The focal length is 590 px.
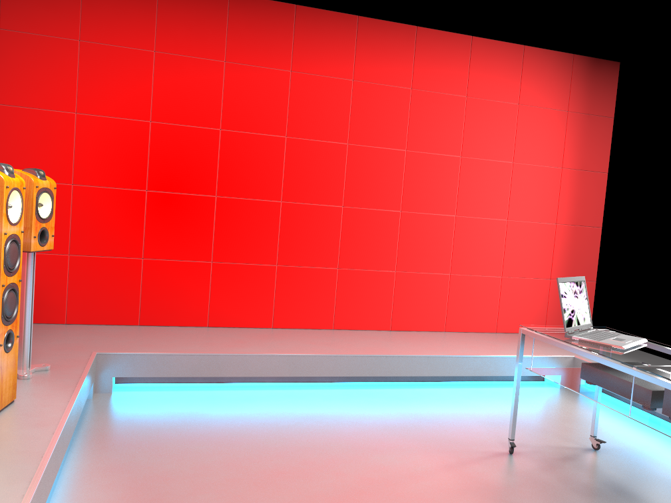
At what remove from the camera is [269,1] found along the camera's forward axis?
4.43 m

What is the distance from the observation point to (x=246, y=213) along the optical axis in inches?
178

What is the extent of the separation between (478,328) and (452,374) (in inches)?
41.2

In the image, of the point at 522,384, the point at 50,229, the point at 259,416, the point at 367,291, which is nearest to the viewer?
the point at 50,229

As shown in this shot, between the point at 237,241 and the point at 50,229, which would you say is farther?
the point at 237,241

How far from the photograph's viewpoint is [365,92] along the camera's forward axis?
185 inches

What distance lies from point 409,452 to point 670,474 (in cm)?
135

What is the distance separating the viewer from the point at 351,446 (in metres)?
3.07

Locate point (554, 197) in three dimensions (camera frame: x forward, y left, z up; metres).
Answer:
(5.26, -1.95, 0.48)

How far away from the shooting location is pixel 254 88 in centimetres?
445

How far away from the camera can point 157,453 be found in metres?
2.80

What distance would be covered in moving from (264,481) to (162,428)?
0.79 metres

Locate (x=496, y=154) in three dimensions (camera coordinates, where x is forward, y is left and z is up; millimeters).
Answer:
(5060, -1384, 836)

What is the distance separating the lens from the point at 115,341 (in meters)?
3.86

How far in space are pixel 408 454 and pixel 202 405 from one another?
1267mm

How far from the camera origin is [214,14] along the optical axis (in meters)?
4.33

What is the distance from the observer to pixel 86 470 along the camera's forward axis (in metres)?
2.58

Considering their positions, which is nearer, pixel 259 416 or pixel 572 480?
pixel 572 480

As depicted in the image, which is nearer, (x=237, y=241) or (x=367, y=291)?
(x=237, y=241)

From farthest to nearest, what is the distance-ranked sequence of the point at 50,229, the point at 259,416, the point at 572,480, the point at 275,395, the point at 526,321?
the point at 526,321 > the point at 275,395 > the point at 259,416 > the point at 50,229 > the point at 572,480

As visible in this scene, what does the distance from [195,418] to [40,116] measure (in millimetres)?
2372

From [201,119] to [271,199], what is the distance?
783 millimetres

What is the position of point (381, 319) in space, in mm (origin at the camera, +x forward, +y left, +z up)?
(4902, -384, -561)
